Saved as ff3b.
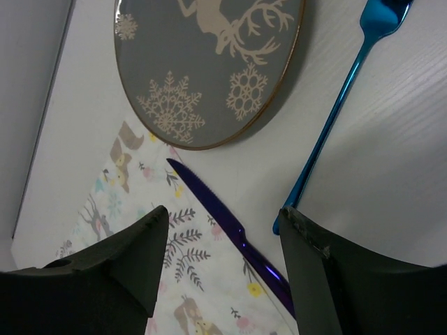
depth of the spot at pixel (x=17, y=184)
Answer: The spot at pixel (x=17, y=184) sits about 0.681 metres away.
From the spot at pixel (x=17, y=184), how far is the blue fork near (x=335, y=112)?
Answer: Just about 0.781 metres.
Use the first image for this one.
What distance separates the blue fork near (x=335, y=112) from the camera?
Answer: I'd say 0.184 metres.
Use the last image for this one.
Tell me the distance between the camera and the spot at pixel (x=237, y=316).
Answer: 0.273 metres.
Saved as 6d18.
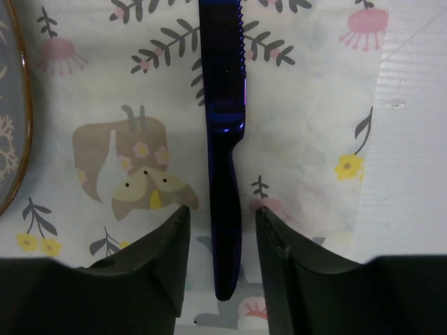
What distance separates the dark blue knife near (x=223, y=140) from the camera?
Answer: That's 0.134 metres.
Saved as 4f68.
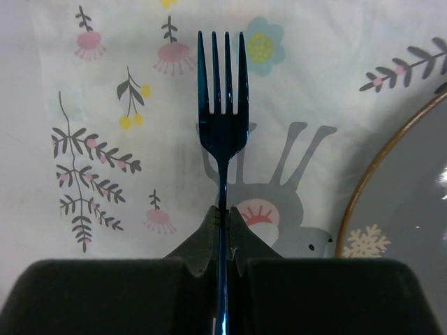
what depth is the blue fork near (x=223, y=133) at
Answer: Roughly 0.133 metres from the viewpoint.
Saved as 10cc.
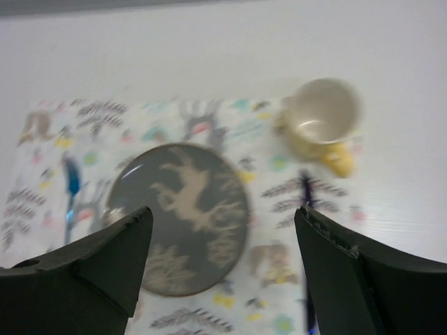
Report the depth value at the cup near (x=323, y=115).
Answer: Its depth is about 0.357 metres.
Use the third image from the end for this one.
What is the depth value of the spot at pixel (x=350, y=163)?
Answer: I'd say 0.137 metres.
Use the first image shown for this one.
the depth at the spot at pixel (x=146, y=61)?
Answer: Somewhere near 0.273 metres.
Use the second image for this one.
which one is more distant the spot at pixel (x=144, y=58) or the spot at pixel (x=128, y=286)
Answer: The spot at pixel (x=144, y=58) is the farther one.
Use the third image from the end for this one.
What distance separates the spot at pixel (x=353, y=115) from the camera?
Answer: 0.129 metres, roughly.
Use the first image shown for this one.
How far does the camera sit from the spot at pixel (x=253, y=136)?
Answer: Looks like 0.229 metres.
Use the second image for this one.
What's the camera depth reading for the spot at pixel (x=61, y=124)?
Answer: 0.139 metres or so.
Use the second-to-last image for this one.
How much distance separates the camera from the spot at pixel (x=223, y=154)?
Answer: That's 0.136 metres.
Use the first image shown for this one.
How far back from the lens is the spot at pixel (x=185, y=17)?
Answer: Looks like 0.241 metres.
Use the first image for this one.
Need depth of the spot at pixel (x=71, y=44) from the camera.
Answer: Somewhere near 0.395 metres.
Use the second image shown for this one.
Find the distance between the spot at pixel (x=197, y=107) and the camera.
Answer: I'd estimate 0.133 metres.
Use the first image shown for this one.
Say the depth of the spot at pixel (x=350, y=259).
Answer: Its depth is about 0.076 metres.
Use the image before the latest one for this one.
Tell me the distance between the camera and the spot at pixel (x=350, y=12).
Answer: 0.119 metres, roughly.
